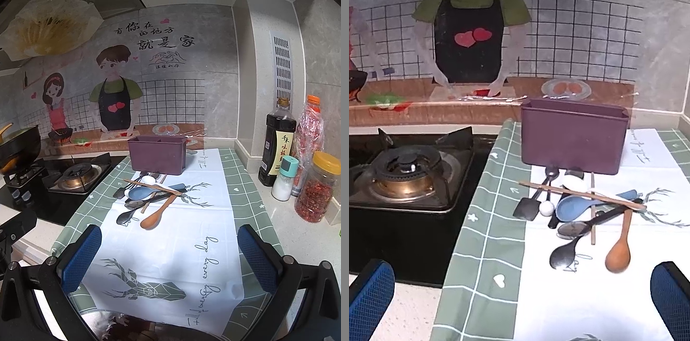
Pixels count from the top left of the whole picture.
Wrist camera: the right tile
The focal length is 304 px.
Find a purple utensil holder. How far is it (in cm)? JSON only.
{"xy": [575, 137], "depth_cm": 51.8}
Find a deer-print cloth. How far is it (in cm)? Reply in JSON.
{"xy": [594, 312], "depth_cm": 28.4}
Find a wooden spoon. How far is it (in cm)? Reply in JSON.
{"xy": [620, 250], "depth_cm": 35.6}
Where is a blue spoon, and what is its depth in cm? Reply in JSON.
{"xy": [577, 207], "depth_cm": 44.9}
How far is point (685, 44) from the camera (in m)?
0.62
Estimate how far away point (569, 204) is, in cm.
45.3
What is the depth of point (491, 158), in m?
0.55
